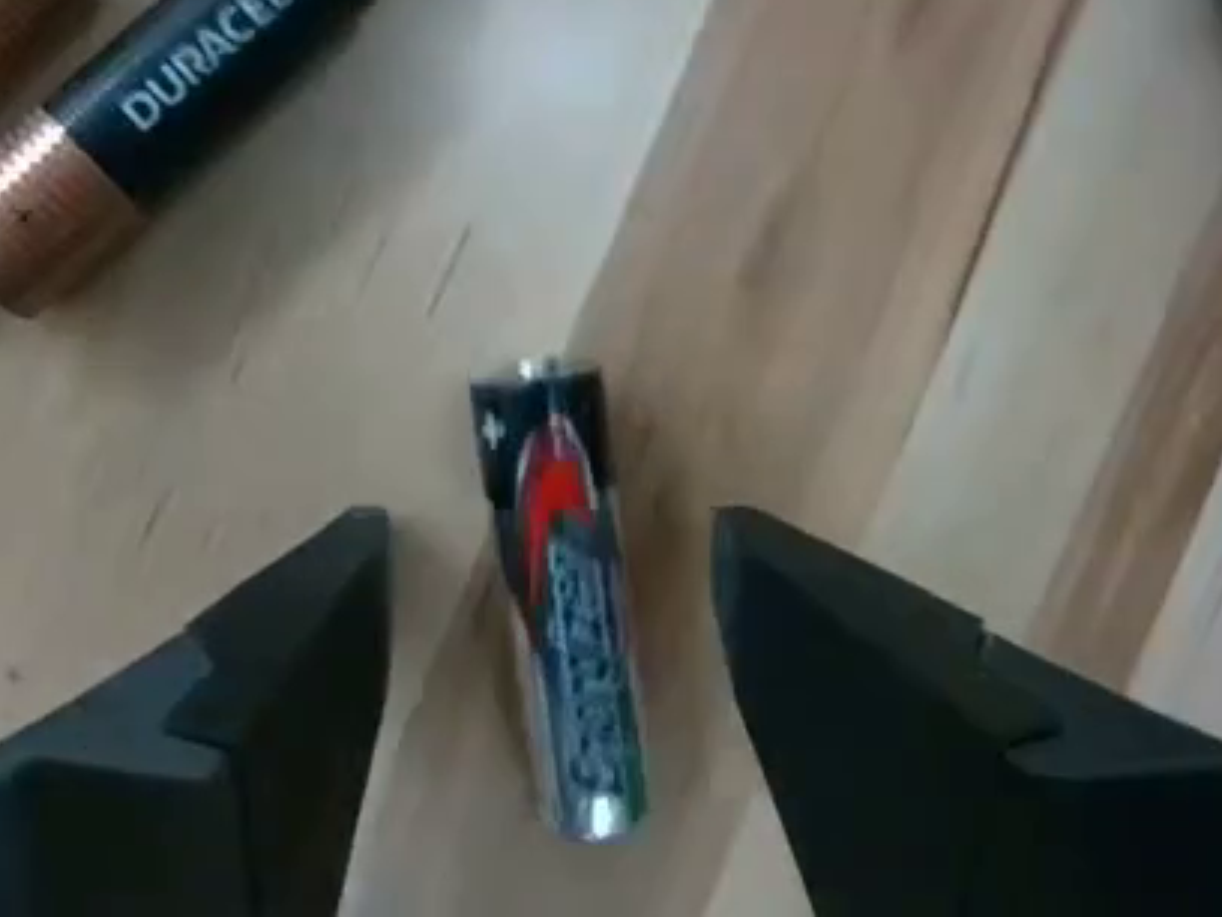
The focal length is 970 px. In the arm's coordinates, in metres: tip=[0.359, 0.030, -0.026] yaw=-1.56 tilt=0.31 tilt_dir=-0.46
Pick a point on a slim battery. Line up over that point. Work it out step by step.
Slim battery: at (561, 588)
Spot straight below the gripper: (566, 555)
Error right in the picture ≈ -0.006 m
Error up in the picture ≈ 0.003 m
Picture right, in the arm's axes = (cos(yaw), sin(yaw)) = (cos(-1.56), sin(-1.56)) = (0.011, -1.000)
Picture up, in the arm's axes = (-sin(yaw), cos(yaw)) = (1.000, 0.011)
Move = error right × picture right + error up × picture up = -0.006 × (0.011, -1.000) + 0.003 × (1.000, 0.011) = (0.003, 0.006) m
Target = tip + move = (0.359, 0.030) + (0.003, 0.006) = (0.362, 0.036) m
Distance to move = √(0.003² + 0.006²) = 0.007 m
Lined up to begin with (within 0.02 m)? 0.007 < 0.02, so yes
